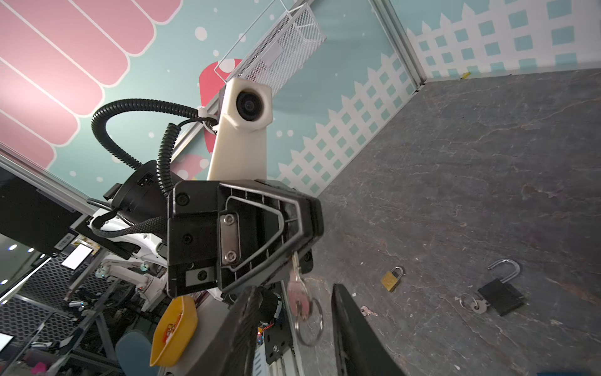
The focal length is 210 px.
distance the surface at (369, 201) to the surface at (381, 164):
4.8 in
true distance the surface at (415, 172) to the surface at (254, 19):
22.5 in
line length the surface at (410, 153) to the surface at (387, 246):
9.7 in
